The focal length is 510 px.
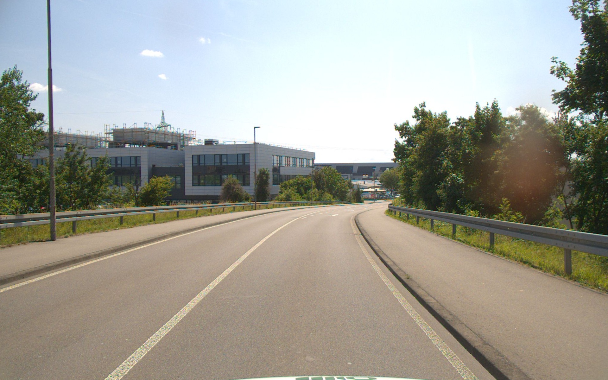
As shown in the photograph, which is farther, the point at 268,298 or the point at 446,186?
the point at 446,186

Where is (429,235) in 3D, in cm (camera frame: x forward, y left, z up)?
(1741, -411, -156)

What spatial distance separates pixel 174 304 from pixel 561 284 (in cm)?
568

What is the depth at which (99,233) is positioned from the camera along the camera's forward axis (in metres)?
17.4

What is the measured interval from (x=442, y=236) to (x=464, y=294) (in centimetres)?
936

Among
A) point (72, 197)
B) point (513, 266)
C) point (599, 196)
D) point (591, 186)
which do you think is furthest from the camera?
point (72, 197)

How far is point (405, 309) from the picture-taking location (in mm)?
6838

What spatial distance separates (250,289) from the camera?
793 centimetres

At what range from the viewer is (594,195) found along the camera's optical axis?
20909mm

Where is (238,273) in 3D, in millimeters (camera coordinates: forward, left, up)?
(9779, 1347, -1574)

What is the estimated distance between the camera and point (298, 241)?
656 inches

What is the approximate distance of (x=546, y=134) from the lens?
20.9m

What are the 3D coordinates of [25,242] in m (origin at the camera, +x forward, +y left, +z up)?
(13.40, 7.42, -1.39)

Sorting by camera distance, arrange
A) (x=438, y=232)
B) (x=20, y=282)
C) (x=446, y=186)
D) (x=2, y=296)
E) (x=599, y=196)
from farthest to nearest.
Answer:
1. (x=446, y=186)
2. (x=599, y=196)
3. (x=438, y=232)
4. (x=20, y=282)
5. (x=2, y=296)

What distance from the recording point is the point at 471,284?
316 inches

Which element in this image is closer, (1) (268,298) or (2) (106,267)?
(1) (268,298)

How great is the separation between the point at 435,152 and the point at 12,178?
26.9 metres

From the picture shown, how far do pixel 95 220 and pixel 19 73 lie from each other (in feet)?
18.1

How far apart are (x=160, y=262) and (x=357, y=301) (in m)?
5.42

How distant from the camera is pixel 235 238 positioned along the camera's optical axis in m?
17.4

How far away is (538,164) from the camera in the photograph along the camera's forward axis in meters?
20.9

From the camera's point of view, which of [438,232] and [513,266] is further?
[438,232]

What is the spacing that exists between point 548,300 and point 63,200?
23100mm
